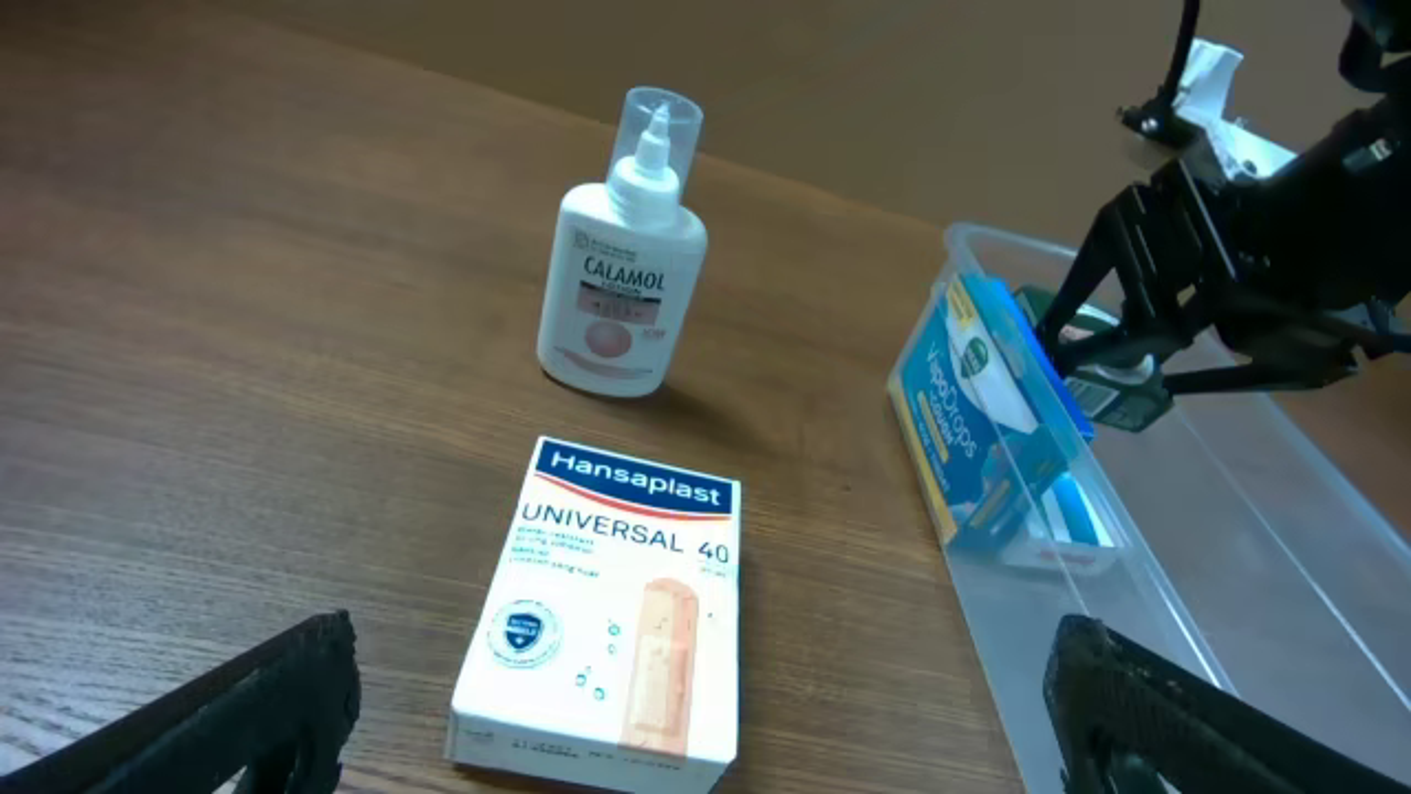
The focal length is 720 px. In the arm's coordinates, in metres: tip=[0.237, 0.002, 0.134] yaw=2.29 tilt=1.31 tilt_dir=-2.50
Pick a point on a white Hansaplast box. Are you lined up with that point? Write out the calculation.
White Hansaplast box: pixel (596, 702)
Going straight down, the gripper lands: below the picture
Offset right in the picture: about 0.001 m
Offset up in the picture: about 0.045 m
Picture right, in the arm's axes = (cos(yaw), sin(yaw)) = (cos(2.29), sin(2.29)) = (-0.659, 0.752)
Picture up, in the arm's axes = (-sin(yaw), cos(yaw)) = (-0.752, -0.659)
Move = offset right * picture right + offset up * picture up = 0.001 * (-0.659, 0.752) + 0.045 * (-0.752, -0.659) = (-0.034, -0.029) m
Goal = tip + move = (0.237, 0.002) + (-0.034, -0.029) = (0.203, -0.027) m
Distance to move = sqrt((-0.034)^2 + (-0.029)^2) = 0.045 m
Lined up (within 0.02 m)? 0.045 >= 0.02, so no
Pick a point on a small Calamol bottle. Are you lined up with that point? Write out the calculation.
Small Calamol bottle: pixel (629, 239)
Going straight down, the gripper lands: below the picture
Offset right in the picture: about -0.015 m
Offset up in the picture: about 0.208 m
Picture right, in the arm's axes = (cos(yaw), sin(yaw)) = (cos(2.29), sin(2.29)) = (-0.659, 0.752)
Picture up, in the arm's axes = (-sin(yaw), cos(yaw)) = (-0.752, -0.659)
Move = offset right * picture right + offset up * picture up = -0.015 * (-0.659, 0.752) + 0.208 * (-0.752, -0.659) = (-0.147, -0.148) m
Goal = tip + move = (0.237, 0.002) + (-0.147, -0.148) = (0.090, -0.146) m
Distance to move = sqrt((-0.147)^2 + (-0.148)^2) = 0.209 m
Lined up (within 0.02 m)? 0.209 >= 0.02, so no
